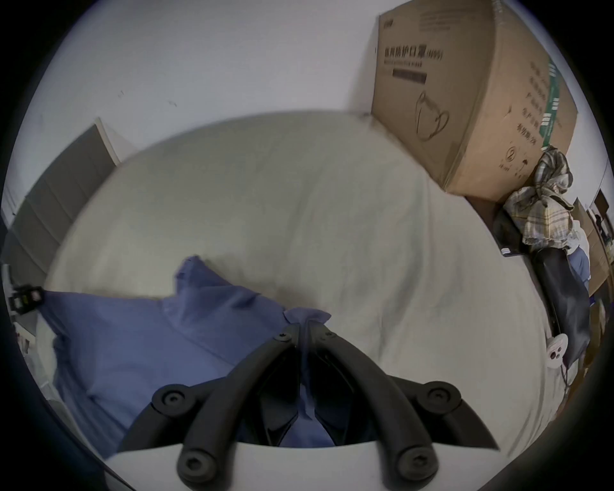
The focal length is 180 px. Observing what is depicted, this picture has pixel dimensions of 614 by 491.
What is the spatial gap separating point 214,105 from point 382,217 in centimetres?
86.1

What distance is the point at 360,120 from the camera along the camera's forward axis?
0.544m

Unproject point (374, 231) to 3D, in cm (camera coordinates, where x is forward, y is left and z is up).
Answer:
(22.7, -8.9, 1.9)

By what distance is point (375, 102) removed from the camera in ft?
1.869

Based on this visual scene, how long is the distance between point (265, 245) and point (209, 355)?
139 millimetres

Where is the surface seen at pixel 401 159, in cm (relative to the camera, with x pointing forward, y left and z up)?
(36.1, -22.2, 20.5)

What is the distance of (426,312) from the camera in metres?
0.162

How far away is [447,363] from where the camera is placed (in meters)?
0.126

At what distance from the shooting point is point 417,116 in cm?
33.5

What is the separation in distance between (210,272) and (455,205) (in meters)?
0.417

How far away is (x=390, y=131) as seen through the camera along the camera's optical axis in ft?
1.629

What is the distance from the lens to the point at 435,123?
27.8cm

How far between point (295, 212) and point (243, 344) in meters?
0.177

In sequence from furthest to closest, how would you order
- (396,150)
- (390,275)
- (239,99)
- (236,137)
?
(239,99) → (236,137) → (396,150) → (390,275)

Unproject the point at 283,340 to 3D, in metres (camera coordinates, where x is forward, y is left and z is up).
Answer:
(0.084, 0.012, -0.048)

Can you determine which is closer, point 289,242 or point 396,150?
point 289,242

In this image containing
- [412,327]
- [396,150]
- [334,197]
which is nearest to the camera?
[412,327]

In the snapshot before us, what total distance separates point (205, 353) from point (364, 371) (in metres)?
0.156

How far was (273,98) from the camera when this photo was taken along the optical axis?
0.600 meters

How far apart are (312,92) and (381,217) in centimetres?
70.2

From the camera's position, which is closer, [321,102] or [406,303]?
[406,303]

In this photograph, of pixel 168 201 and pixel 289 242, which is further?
pixel 168 201

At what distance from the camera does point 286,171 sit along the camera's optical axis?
311 millimetres
